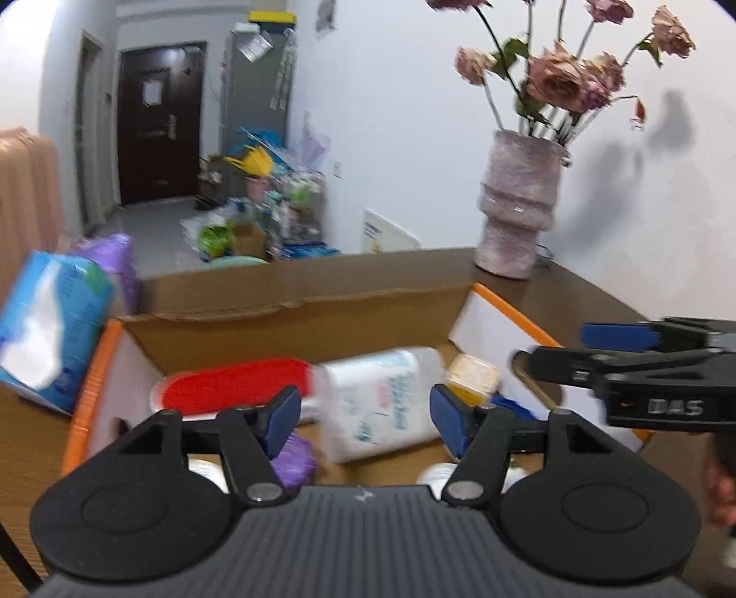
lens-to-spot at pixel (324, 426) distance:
0.208 m
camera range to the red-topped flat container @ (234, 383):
0.232 m
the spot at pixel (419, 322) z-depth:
0.323 m
